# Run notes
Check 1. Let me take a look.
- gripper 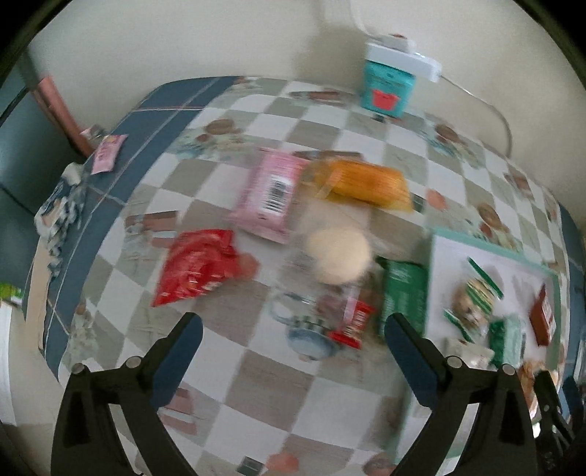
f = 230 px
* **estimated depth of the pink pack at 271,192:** 0.205 metres
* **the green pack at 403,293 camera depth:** 0.173 metres
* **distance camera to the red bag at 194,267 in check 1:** 0.178 metres
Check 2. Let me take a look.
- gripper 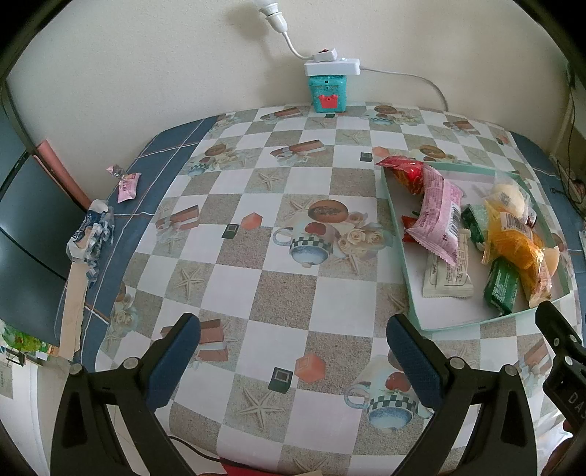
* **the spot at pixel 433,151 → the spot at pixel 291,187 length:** 0.268 metres
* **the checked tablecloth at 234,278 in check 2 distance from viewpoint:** 0.263 metres
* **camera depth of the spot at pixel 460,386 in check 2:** 0.050 metres
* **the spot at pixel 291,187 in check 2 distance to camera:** 0.323 metres
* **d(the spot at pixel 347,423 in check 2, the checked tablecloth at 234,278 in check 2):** 0.203 metres
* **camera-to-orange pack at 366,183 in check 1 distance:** 0.202 metres
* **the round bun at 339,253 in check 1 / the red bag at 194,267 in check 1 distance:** 0.120 metres
